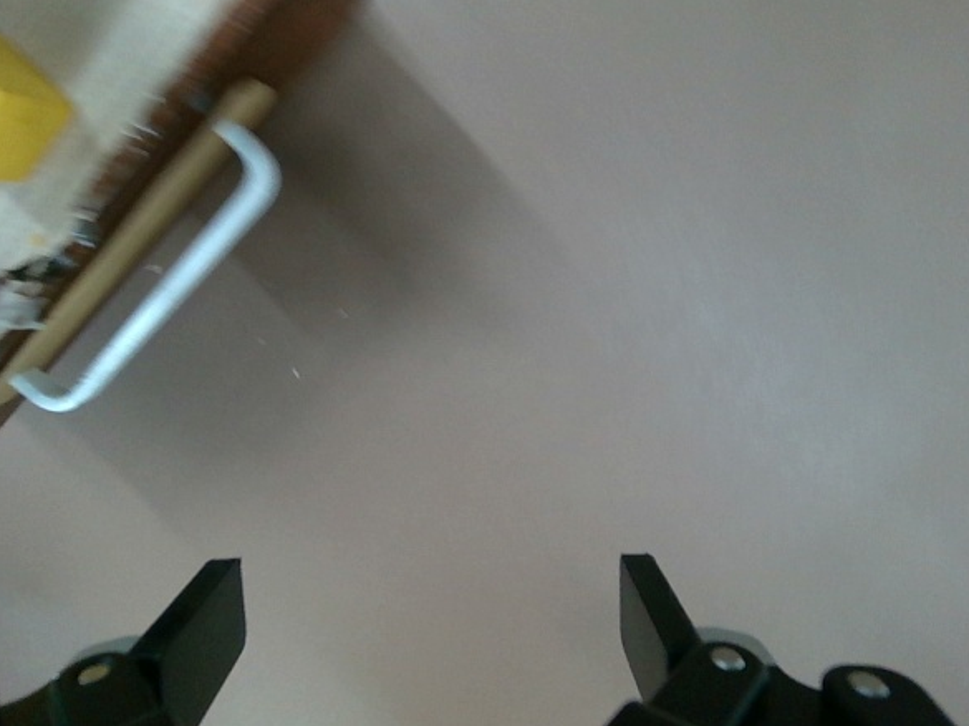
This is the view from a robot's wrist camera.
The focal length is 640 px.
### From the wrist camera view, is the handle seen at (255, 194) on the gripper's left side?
Yes

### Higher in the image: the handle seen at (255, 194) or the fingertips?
The handle seen at (255, 194)

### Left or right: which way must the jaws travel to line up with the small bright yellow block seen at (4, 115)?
Left

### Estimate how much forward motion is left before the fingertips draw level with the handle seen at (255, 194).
12.7 centimeters

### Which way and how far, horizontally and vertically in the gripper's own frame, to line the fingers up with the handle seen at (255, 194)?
Left: 8.3 centimeters, up: 10.6 centimeters

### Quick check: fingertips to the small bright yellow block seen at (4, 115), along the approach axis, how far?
12.3 centimeters

